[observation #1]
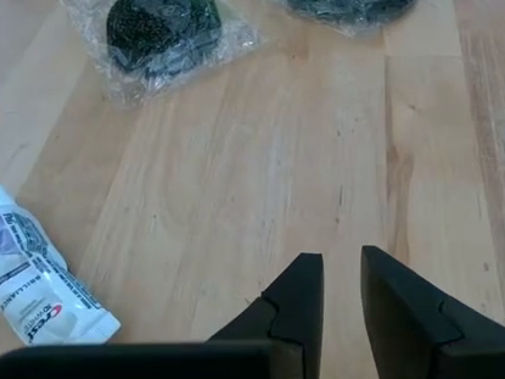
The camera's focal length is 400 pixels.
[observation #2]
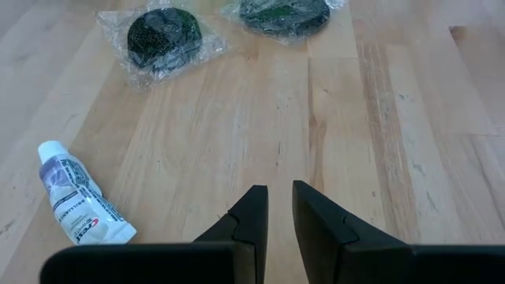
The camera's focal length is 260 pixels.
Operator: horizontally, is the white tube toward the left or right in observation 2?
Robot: Left.
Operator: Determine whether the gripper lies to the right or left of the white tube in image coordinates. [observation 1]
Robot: Right.
